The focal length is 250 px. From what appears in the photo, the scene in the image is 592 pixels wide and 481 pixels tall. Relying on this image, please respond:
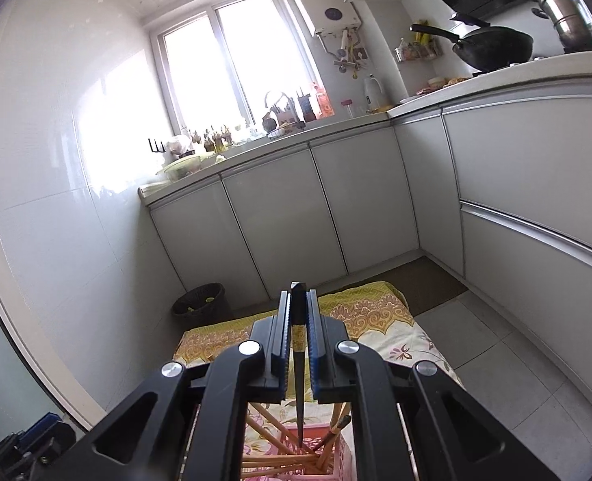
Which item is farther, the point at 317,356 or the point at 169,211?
the point at 169,211

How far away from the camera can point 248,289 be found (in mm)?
1190

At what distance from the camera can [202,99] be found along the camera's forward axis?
1508mm

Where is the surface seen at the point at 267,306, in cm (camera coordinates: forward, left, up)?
(121.8, 14.0, -32.7)

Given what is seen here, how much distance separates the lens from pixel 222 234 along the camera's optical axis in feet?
3.62

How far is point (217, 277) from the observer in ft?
3.82

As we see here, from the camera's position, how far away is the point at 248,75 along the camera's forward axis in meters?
1.47

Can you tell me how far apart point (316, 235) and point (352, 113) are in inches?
34.61

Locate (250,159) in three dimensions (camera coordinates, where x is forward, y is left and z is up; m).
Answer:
(1.014, 0.192, 0.341)

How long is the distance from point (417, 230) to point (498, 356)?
0.76 meters

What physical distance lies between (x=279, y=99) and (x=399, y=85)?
2.521 feet

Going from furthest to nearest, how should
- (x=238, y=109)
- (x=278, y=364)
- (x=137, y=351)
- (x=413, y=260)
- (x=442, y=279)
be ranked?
1. (x=238, y=109)
2. (x=413, y=260)
3. (x=442, y=279)
4. (x=137, y=351)
5. (x=278, y=364)

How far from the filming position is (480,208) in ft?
2.02

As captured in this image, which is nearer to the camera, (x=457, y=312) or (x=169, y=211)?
(x=457, y=312)

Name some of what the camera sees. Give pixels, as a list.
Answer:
- pink basket (337, 468)
- black chopstick (298, 391)

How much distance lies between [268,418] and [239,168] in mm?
959

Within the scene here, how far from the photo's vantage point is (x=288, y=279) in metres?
1.19

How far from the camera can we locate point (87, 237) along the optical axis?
0.61 metres
